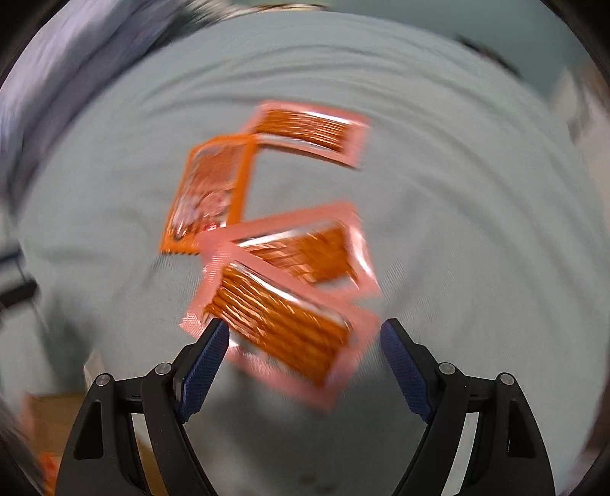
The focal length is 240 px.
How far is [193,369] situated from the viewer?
6.8 cm

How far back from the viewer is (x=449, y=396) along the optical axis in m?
0.06

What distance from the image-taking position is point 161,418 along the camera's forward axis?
0.04 meters
